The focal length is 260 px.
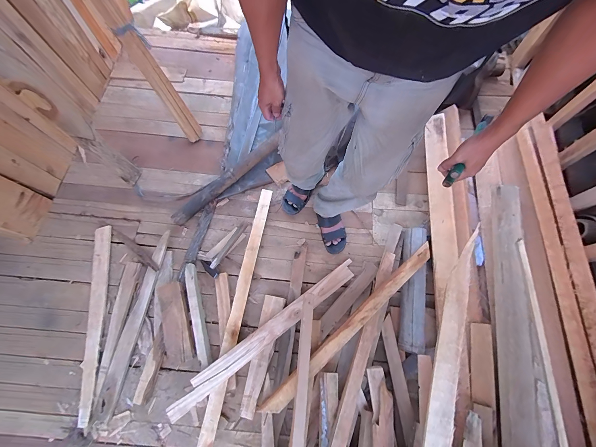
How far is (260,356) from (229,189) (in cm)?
69.9

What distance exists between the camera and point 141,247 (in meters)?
1.099

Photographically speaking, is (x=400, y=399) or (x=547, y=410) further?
(x=400, y=399)

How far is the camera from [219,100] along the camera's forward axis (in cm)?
140.7

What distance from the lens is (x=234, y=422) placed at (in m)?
0.894

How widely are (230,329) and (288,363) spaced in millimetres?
243

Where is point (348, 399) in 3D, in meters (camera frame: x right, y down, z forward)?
(0.156, 0.544, 0.797)

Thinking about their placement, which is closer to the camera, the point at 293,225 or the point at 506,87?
the point at 293,225

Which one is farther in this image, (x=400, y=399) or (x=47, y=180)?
(x=47, y=180)

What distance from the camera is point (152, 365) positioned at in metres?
0.926

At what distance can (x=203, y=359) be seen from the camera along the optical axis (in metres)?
0.903

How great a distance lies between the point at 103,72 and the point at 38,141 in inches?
22.14

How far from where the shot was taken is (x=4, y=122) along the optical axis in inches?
37.69

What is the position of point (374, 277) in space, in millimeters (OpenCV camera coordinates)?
(303, 213, 1024)

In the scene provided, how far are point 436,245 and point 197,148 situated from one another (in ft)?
3.899

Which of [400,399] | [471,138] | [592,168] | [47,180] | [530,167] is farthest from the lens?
[592,168]

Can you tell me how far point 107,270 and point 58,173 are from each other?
0.533 m

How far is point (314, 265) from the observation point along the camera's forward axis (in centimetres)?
110.0

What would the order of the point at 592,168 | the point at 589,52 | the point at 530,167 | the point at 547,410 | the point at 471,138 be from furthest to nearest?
the point at 592,168
the point at 530,167
the point at 547,410
the point at 471,138
the point at 589,52

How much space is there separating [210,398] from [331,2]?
3.509ft

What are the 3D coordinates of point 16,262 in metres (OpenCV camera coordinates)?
(-1.140, 0.159, 1.046)

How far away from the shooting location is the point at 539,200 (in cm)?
93.3

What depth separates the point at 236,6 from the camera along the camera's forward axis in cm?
176.6
